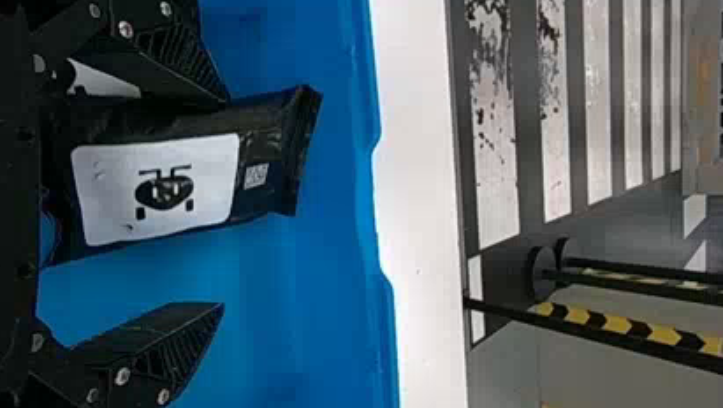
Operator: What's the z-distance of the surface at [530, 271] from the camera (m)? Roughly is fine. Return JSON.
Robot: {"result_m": 2.2}
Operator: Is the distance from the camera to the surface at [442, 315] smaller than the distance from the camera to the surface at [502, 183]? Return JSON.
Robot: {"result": true}
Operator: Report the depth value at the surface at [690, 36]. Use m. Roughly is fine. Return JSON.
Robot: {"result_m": 5.0}
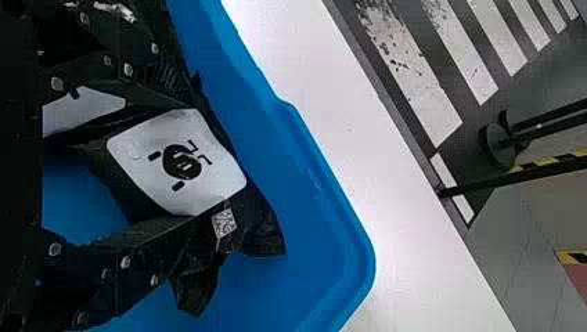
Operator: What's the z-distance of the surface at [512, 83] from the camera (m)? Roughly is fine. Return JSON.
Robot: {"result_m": 2.5}
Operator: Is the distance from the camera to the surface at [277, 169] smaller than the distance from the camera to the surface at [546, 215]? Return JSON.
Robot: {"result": true}
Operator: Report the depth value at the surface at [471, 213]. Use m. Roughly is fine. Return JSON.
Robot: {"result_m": 1.7}
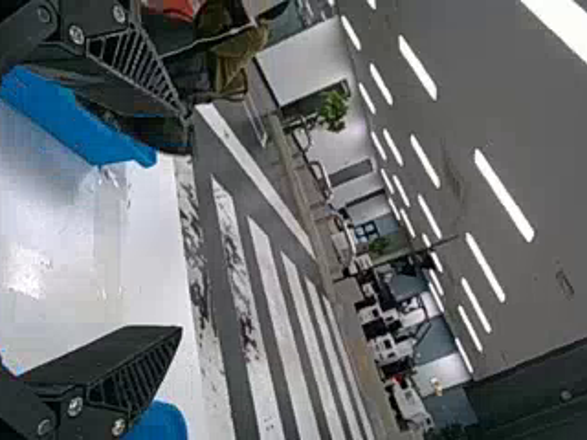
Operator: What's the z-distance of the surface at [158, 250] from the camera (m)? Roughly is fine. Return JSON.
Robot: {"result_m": 0.6}
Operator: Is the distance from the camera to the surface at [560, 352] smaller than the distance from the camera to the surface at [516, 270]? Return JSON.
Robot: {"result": true}
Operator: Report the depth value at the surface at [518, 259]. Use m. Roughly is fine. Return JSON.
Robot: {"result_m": 4.8}
